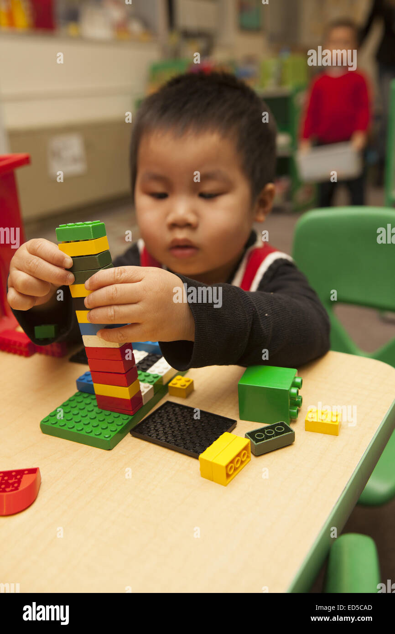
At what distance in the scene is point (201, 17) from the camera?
410cm

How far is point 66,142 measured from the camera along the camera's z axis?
120 inches

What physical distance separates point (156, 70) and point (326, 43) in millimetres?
1573

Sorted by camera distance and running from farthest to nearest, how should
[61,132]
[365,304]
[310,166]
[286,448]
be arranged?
[61,132], [310,166], [365,304], [286,448]

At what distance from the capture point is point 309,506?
14.1 inches

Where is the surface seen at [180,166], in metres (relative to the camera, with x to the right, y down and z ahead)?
(-0.03, -0.23, 0.71)

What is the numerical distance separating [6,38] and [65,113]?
1.85ft

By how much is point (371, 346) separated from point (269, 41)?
4.57 m

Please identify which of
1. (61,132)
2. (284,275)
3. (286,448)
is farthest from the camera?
(61,132)

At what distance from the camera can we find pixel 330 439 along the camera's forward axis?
17.0 inches

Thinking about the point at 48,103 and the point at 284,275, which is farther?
the point at 48,103

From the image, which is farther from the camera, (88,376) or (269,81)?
(269,81)

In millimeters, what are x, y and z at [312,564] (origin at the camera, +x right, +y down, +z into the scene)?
(78, 168, 321)

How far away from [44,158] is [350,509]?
2986mm

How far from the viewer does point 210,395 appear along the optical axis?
512 millimetres

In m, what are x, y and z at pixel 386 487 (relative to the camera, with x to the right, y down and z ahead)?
(0.26, 0.23, 0.65)

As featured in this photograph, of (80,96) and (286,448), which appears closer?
(286,448)

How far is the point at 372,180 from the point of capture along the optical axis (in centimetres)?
424

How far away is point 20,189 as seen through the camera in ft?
9.05

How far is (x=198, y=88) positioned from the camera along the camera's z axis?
80 centimetres

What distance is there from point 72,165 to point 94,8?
3.82ft

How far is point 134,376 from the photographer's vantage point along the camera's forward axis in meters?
0.46
